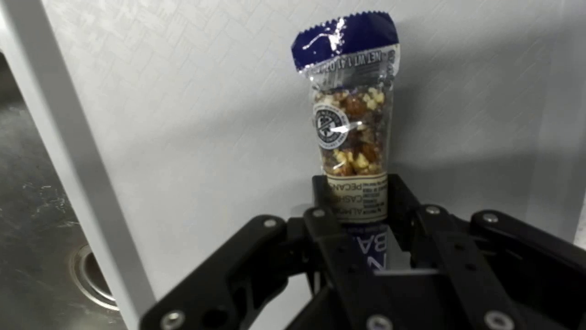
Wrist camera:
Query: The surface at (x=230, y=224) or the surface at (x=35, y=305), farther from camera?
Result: The surface at (x=35, y=305)
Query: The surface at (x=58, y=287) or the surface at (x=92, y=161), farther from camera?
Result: The surface at (x=58, y=287)
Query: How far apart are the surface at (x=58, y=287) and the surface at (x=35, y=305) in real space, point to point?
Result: ~5.4cm
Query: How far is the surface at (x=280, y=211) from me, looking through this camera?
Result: ~22.2cm
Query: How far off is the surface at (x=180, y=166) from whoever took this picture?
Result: ~21.4cm
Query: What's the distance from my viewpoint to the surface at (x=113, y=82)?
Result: ~19.5cm
